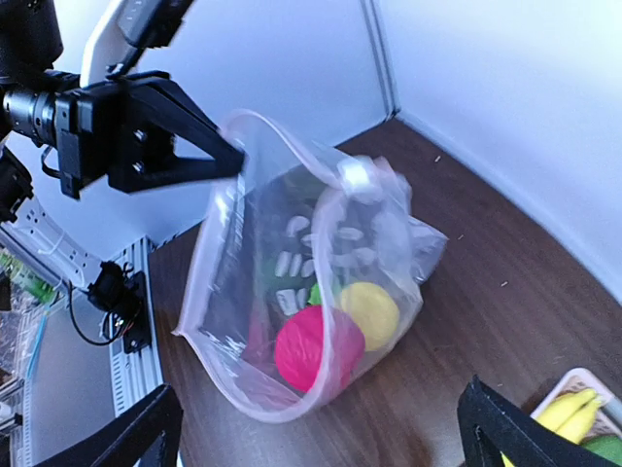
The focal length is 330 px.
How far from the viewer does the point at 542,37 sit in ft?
1.044

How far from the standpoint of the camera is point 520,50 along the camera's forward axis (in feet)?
1.205

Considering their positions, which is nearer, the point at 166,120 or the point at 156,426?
the point at 156,426

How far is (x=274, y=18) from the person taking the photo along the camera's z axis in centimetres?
56.7

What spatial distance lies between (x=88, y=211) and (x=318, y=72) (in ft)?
2.053

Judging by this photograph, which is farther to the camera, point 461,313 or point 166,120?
point 461,313

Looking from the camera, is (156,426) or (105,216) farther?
(105,216)

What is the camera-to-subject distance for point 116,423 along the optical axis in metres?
0.065

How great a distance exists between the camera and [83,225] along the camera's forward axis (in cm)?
66.5

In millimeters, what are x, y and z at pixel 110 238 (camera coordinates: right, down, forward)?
(-518, 18, 722)

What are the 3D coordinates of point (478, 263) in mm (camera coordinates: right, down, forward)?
(256, 50, 474)

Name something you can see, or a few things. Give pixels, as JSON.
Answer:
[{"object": "bag", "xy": [292, 252]}, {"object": "red-pink fruit", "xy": [315, 346]}]

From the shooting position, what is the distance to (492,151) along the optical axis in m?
0.558

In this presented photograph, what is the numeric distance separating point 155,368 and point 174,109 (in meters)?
0.516

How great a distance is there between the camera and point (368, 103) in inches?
31.11

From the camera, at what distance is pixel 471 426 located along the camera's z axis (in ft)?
0.266

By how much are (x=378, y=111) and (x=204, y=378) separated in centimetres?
73.4

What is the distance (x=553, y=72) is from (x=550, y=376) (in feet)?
1.352
